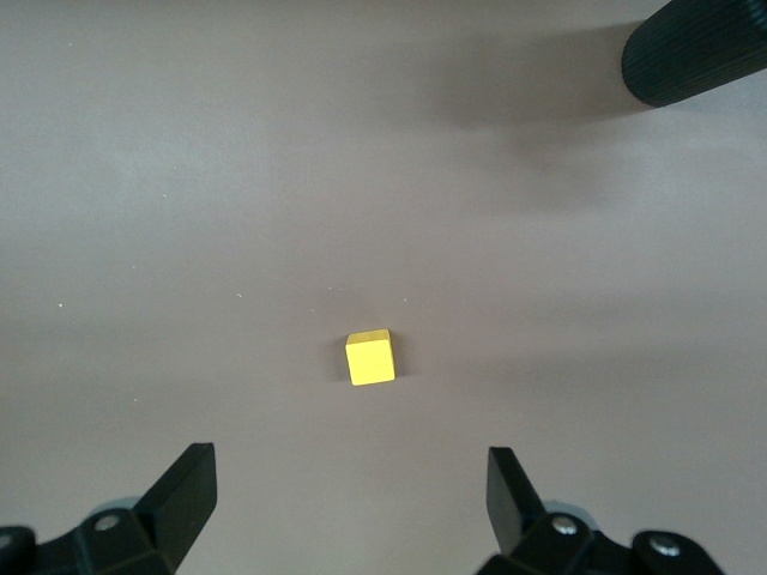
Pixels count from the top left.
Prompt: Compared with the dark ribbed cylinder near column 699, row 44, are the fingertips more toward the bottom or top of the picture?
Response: Bottom

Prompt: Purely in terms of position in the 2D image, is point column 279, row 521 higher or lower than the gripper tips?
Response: Lower

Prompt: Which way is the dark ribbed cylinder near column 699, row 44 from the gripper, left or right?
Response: Right

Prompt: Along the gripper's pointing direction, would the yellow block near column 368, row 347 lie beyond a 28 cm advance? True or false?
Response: True

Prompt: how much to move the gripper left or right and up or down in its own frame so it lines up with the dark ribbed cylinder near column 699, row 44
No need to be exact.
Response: Right: 28 cm; up: 24 cm

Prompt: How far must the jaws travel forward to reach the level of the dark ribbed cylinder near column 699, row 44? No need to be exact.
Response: 26 cm

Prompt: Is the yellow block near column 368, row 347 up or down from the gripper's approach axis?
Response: Down

